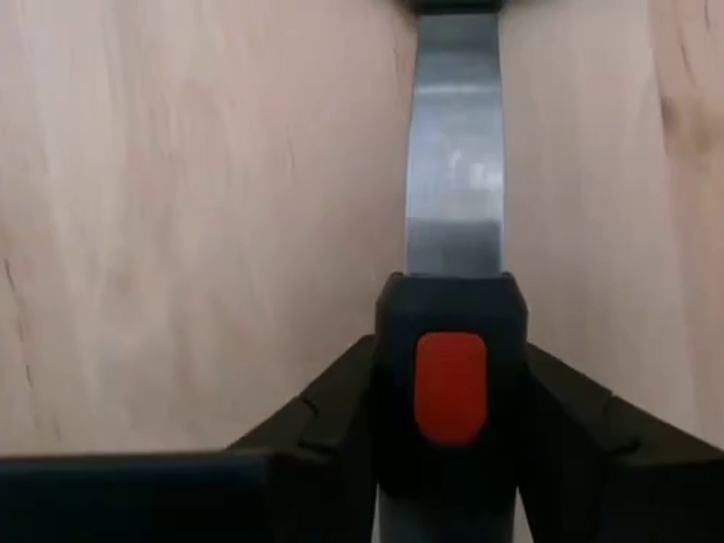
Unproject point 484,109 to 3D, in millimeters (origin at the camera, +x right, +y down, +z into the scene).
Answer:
(23, -30, 88)

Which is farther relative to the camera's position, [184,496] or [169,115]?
[169,115]

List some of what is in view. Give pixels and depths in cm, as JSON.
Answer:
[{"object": "silver shaft", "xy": [450, 227], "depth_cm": 8.6}]

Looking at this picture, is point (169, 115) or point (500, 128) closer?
point (500, 128)

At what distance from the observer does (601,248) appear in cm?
10.8

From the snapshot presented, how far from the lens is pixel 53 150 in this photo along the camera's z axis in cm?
11.2

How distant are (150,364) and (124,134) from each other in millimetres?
51

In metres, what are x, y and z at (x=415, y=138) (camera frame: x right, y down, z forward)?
(0.010, -0.024, 0.088)

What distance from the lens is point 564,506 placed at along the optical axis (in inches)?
2.69

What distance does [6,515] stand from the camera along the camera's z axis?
0.038m

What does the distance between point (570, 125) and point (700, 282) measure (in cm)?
4.7

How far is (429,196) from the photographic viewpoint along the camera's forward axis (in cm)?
8.6

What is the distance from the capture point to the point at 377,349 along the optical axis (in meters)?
0.084

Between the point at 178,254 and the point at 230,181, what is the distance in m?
0.020

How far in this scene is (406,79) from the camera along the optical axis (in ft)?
0.357

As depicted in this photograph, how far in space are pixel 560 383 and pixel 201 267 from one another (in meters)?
0.078

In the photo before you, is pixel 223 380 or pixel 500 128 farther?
pixel 223 380

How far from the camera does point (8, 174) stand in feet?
0.367
